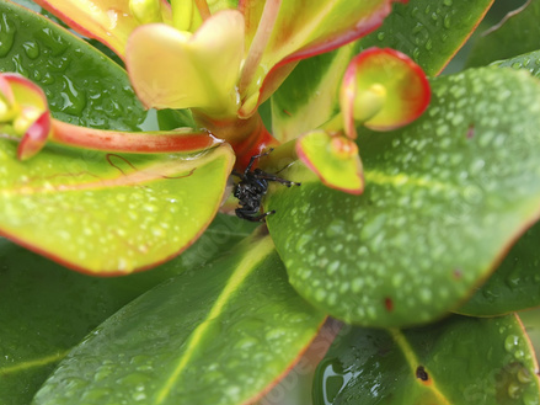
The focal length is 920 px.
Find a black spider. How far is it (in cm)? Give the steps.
Pixel: (255, 190)
Endpoints: (246, 219), (270, 149)
Span in pixels = sqrt((270 - 246)**2 + (219 - 149)**2) = 74 px
Physical span ~ 1.3 cm
Depth = focal length * physical span / span in pixels = 920 * 1.3 / 74 = 16.2 cm
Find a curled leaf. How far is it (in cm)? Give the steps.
Pixel: (188, 64)
Endpoints: (129, 73), (242, 54)
Span in pixels = sqrt((242 - 129)**2 + (73 - 54)**2) = 115 px
Physical span ~ 1.7 cm
Depth = focal length * physical span / span in pixels = 920 * 1.7 / 115 = 13.6 cm
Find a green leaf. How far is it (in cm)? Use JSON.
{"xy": [426, 203], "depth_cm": 12.3}
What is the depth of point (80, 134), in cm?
13.8
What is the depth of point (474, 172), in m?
0.120
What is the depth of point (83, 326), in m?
0.171
